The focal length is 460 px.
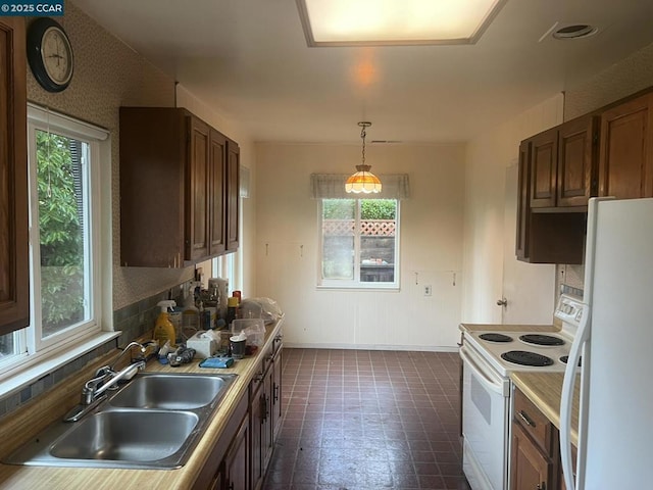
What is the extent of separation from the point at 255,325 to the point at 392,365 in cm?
265

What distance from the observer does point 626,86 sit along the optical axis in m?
2.45

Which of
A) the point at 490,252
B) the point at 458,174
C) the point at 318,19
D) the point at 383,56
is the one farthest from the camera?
the point at 458,174

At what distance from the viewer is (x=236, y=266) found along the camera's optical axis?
4715 millimetres

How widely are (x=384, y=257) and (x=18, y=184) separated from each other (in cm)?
472

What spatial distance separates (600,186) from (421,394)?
2.65 metres

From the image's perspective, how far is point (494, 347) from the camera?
8.27 feet

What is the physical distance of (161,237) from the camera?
90.0 inches

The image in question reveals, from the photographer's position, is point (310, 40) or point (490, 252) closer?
point (310, 40)

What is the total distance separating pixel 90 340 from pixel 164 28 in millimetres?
1444

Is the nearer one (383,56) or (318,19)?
(318,19)

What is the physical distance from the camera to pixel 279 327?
3.17m

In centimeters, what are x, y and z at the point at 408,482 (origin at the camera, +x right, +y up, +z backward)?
(50, -143, -279)

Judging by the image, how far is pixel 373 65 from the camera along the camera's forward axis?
258 cm

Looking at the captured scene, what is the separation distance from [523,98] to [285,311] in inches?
137

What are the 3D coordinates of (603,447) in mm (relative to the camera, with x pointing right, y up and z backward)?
(688, -503, -1151)

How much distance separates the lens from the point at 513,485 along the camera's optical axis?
206 cm

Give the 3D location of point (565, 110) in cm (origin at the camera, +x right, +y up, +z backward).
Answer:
(160, 90, -311)

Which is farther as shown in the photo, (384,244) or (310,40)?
(384,244)

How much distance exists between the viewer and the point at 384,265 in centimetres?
559

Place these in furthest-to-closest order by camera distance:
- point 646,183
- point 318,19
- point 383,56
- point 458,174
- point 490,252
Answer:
point 458,174
point 490,252
point 383,56
point 318,19
point 646,183

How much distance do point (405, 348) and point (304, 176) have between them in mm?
2372

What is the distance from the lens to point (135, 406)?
203 cm
